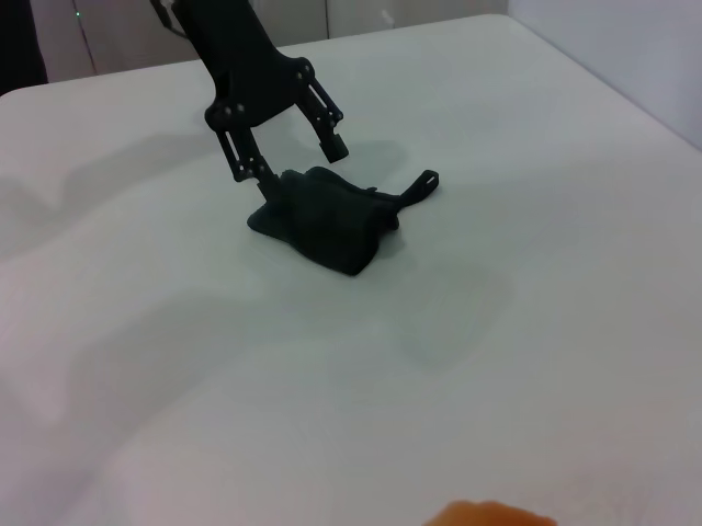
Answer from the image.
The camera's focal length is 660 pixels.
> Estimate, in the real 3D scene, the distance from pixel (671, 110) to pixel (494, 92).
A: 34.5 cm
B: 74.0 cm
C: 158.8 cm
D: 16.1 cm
D: 16.1 cm
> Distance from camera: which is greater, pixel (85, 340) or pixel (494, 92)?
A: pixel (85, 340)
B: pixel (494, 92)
B: pixel (494, 92)
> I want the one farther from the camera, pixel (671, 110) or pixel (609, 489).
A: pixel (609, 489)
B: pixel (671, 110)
B: pixel (671, 110)
